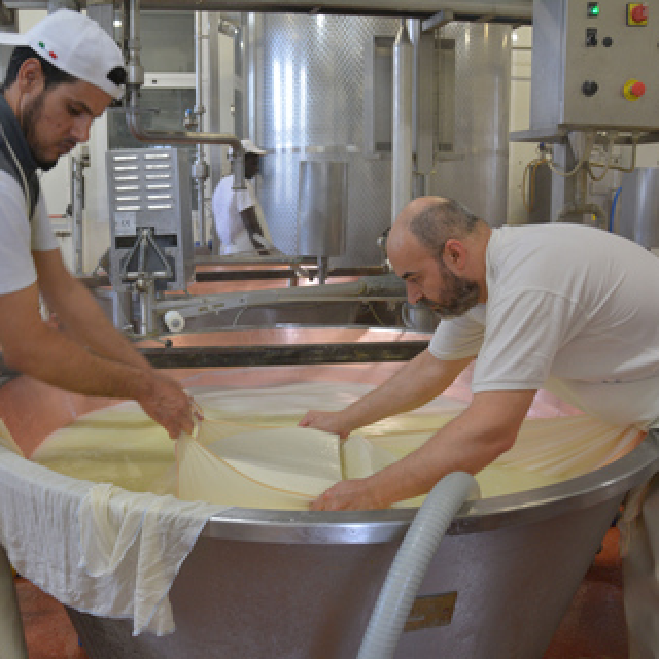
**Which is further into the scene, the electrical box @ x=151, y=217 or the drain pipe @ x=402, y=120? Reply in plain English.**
The more distant is the drain pipe.

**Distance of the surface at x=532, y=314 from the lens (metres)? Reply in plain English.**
I'd estimate 2.42 meters.

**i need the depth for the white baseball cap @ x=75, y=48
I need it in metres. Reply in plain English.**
Its depth is about 2.42 meters.

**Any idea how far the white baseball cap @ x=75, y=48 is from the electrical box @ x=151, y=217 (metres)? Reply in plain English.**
Around 1.16 meters, point to point.

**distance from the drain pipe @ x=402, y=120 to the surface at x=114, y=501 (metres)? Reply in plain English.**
My estimate is 2.65 meters.

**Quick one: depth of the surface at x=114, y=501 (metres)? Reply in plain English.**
Close to 2.21 meters.

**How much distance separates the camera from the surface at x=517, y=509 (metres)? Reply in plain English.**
I'd estimate 2.22 meters.

